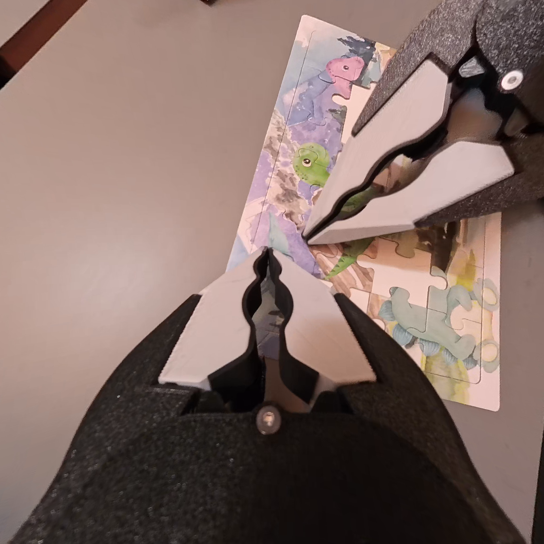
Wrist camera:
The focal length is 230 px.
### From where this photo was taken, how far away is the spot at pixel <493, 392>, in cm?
Roughly 16.8 centimetres.

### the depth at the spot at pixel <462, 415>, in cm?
That's 16.2 centimetres.

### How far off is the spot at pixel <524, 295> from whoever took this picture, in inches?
Estimated at 7.4 inches.

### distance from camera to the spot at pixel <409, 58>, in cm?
Roughly 10.4 centimetres.

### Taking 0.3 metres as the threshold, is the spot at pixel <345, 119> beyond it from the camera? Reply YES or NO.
NO

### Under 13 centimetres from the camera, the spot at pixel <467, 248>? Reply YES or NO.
NO

